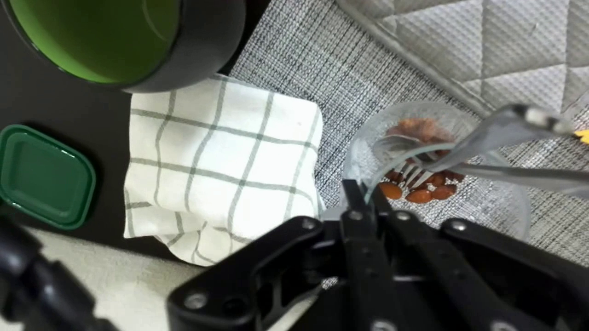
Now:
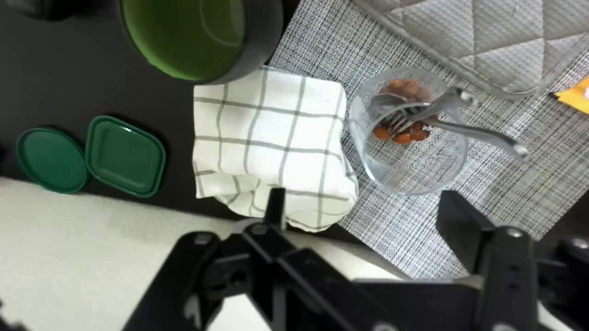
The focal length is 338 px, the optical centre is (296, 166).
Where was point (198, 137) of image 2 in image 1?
[133, 159]
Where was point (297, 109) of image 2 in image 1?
[260, 132]
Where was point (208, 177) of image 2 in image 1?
[142, 211]
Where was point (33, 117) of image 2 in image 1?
out of view
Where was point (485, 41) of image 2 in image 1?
[495, 63]
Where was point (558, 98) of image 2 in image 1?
[580, 138]
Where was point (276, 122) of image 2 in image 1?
[232, 146]
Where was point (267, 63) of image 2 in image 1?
[225, 72]
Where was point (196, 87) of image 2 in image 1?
[133, 96]
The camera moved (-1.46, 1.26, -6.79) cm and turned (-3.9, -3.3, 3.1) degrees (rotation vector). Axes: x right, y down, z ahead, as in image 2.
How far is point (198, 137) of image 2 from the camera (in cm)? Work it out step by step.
In image 1: (133, 159)
Lens distortion: small
With the camera's turn undone = (133, 159) rotated by (3.9, 3.3, -3.1) degrees = (155, 145)
Disparity in x = 155 - 198 = -43 px
Pixels from centre = 155 - 296 = -141 px
Depth = (focal length * move right - pixels from centre * move ahead) / disparity = (338 * (-1.46) - (-141) * (-6.79)) / (-43) = (-493.48 - 957.39) / (-43) = -1450.87 / (-43) = 33.7 cm
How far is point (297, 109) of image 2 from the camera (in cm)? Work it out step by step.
In image 1: (260, 132)
Lens distortion: small
With the camera's turn undone = (260, 132) rotated by (3.9, 3.3, -3.1) degrees = (277, 110)
Disparity in x = 277 - 297 = -20 px
Pixels from centre = 277 - 296 = -19 px
Depth = (focal length * move right - pixels from centre * move ahead) / disparity = (338 * (-1.46) - (-19) * (-6.79)) / (-20) = (-493.48 - 129.01) / (-20) = -622.49 / (-20) = 31.1 cm
